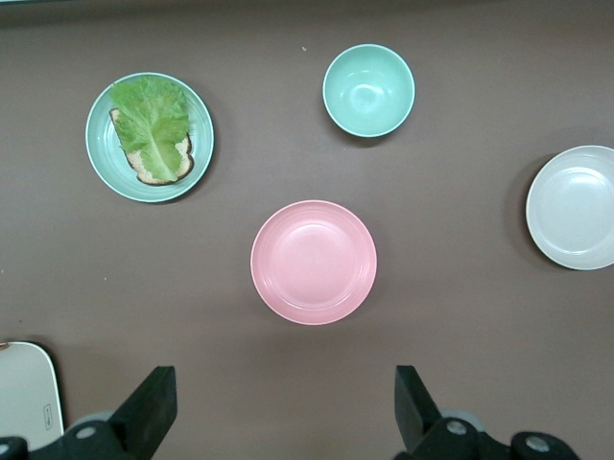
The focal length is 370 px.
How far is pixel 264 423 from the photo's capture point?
619 millimetres

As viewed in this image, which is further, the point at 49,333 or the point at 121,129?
the point at 49,333

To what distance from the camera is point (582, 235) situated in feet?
1.926

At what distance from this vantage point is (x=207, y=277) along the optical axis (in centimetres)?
60.8

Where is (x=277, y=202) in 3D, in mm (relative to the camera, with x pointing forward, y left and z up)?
(602, 52, 51)

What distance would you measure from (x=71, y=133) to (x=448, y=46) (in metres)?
0.621

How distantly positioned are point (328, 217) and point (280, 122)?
0.559 ft

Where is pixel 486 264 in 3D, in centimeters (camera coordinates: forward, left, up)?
(60.4, -28.8, -4.9)

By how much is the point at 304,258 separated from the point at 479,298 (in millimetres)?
294

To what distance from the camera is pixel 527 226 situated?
0.600 metres

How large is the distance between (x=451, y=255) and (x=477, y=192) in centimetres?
11.0

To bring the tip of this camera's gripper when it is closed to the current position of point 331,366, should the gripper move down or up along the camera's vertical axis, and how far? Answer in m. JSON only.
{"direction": "down", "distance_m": 0.157}

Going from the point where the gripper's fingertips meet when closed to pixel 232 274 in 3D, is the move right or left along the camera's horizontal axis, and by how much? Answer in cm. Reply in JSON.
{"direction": "left", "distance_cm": 11.6}

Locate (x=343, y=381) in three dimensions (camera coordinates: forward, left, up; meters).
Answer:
(0.614, -0.056, -0.245)

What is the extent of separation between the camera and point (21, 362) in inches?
23.89

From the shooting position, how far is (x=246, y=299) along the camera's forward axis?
610 mm

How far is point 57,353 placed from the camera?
615mm

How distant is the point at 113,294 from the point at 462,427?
62.7 centimetres

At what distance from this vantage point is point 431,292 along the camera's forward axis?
607mm

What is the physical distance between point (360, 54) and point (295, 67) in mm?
105

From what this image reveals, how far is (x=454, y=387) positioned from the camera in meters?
0.612

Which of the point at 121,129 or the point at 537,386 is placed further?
the point at 537,386

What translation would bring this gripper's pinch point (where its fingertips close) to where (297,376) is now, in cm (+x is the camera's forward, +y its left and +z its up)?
(45.1, 1.0, -17.3)

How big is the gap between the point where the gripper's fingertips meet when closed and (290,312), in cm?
43.2
